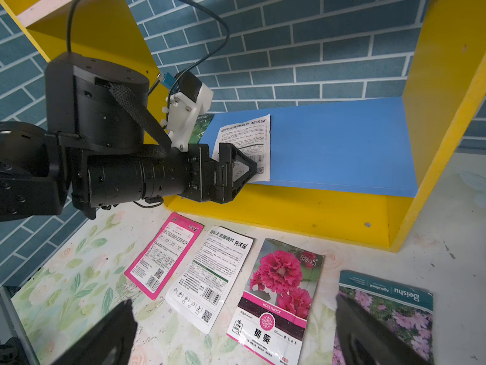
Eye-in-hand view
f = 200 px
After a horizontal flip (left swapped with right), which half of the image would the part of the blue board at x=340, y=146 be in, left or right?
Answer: left
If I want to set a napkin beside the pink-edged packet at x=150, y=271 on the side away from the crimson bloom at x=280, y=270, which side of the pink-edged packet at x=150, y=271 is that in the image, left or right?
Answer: left
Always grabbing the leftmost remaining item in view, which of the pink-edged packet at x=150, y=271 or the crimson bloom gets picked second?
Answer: the crimson bloom
